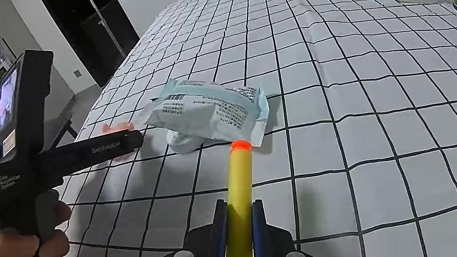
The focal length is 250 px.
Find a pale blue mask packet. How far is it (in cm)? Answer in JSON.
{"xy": [214, 111], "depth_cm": 19.9}
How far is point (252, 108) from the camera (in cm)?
21.0
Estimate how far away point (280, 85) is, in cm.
24.5
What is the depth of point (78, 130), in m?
2.066
